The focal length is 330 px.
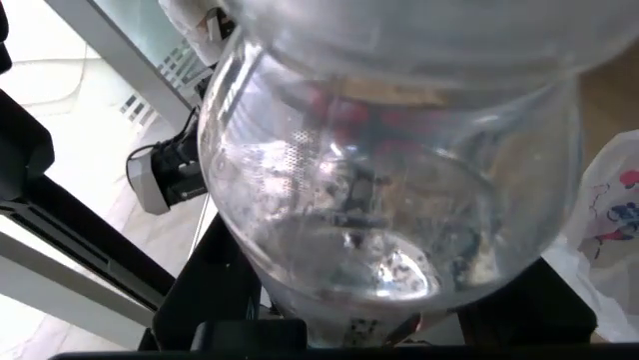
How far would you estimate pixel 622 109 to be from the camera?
0.58 m

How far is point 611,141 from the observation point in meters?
0.54
